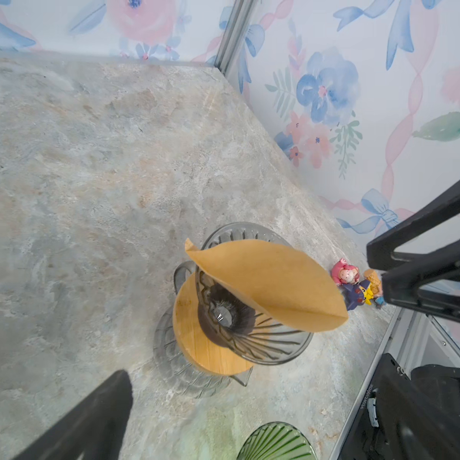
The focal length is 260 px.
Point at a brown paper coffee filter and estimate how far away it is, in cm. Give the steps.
Pixel: (303, 289)
Endpoints: (213, 247), (347, 316)
Size in the image = √((347 − 213)² + (316 − 247)²) = 151 px
True size ≈ 10.8 cm
Distance = focal length × true size / size in the image = 260 × 10.8 / 151 = 18.6 cm
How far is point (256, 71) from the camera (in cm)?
68.2
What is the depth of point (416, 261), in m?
0.121
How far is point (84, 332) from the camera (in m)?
0.277
